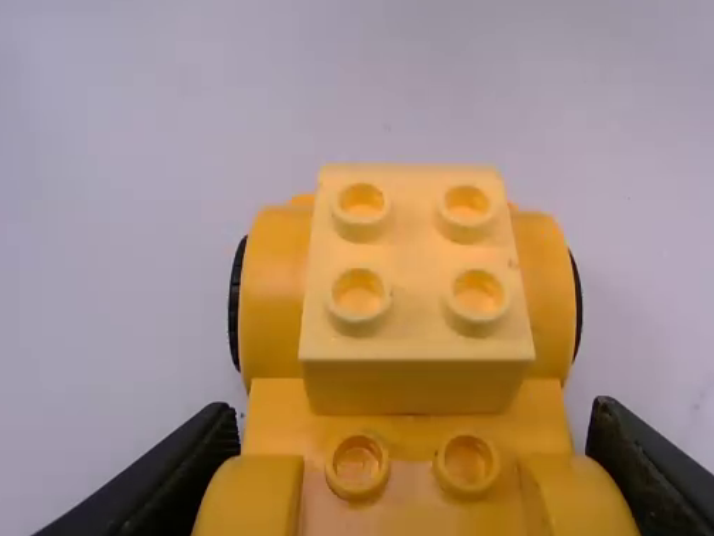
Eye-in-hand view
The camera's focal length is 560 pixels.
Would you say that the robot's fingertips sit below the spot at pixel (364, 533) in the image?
no
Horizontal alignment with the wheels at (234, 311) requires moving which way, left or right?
left
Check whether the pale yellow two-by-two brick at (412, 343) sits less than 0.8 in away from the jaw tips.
no
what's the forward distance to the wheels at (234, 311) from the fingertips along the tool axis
6 mm
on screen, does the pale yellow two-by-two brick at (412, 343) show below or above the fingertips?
above
